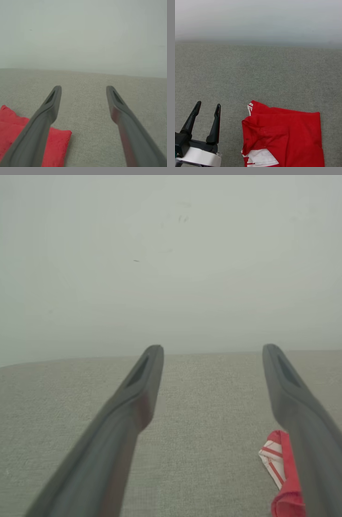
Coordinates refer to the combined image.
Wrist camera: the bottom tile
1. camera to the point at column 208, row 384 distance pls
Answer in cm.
Around 39.2 cm.
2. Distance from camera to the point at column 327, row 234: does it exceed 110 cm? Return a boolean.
false
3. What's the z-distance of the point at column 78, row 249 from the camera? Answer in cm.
58.9 cm from the camera.
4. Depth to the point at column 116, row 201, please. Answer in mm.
Its depth is about 544 mm.
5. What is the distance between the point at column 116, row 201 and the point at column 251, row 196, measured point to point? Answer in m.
Close to 0.289 m.
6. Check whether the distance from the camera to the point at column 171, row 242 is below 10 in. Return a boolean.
false
